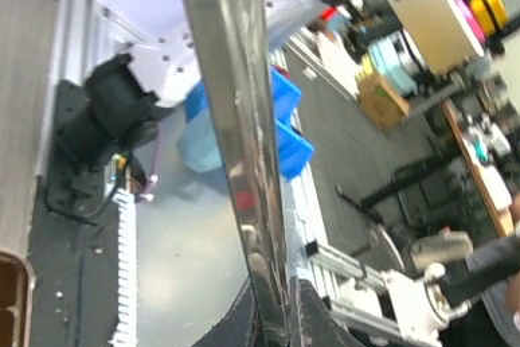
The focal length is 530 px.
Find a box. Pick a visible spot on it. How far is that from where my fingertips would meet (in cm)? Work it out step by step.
Where the fingertips would meet: pixel (279, 282), depth ≈ 14.9 cm
Box: pixel (384, 106), depth ≈ 469.4 cm
Forward = object depth - fingertip depth = 469.4 - 14.9 = 454.5 cm
Right of the fingertips ≈ 83.4 cm
Down from the fingertips ≈ -100.6 cm
Distance = √(forward² + right² + down²) = √(454.5² + 83.4² + (-100.6)²) = 472.9 cm
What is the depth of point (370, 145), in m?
4.680
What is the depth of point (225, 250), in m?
0.777
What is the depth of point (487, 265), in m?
1.077
